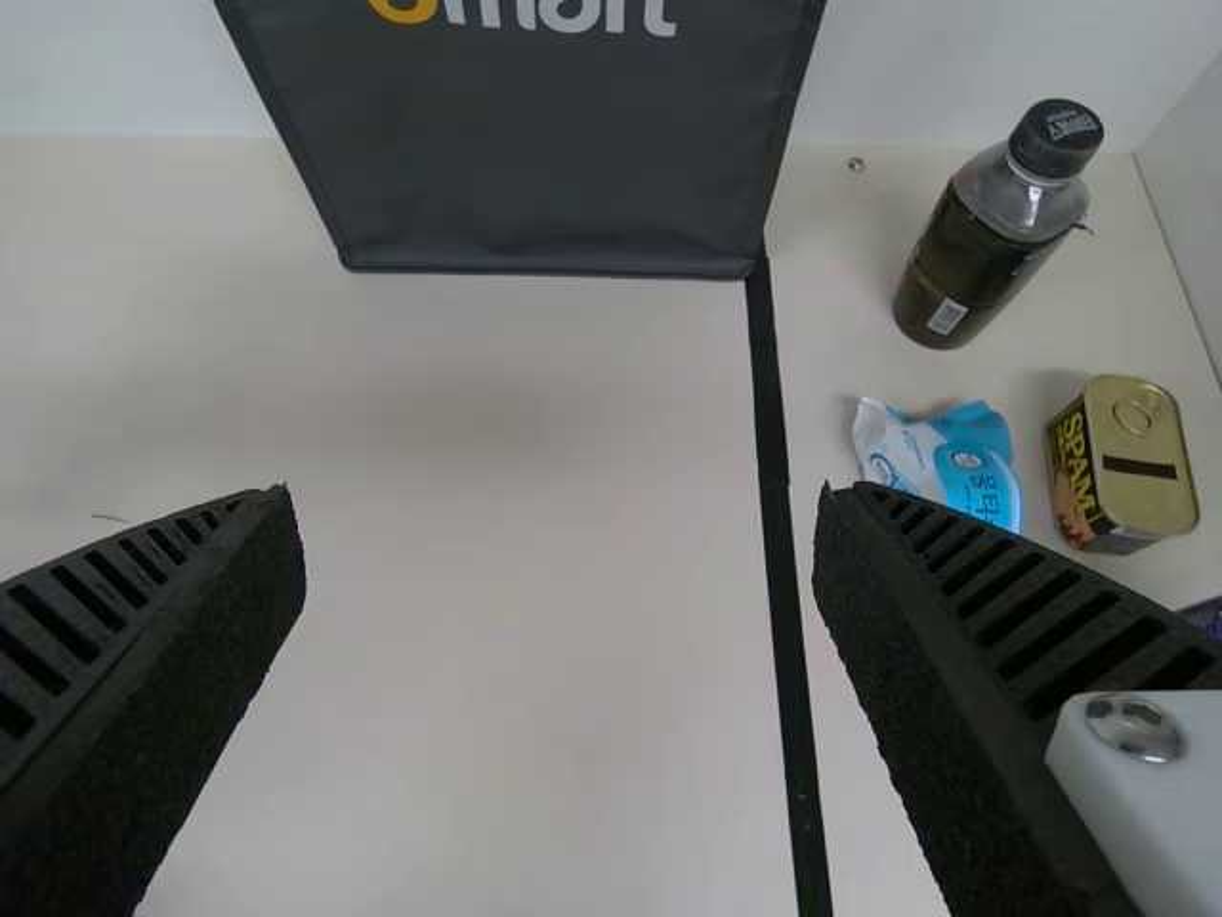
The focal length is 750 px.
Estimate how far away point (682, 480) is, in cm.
47.9
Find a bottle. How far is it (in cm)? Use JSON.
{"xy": [984, 237], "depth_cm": 43.4}
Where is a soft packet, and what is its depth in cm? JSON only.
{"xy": [936, 461], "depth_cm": 43.3}
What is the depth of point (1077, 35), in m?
0.536
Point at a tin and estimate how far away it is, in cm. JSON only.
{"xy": [1127, 465], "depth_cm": 44.3}
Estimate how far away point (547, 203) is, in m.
0.486
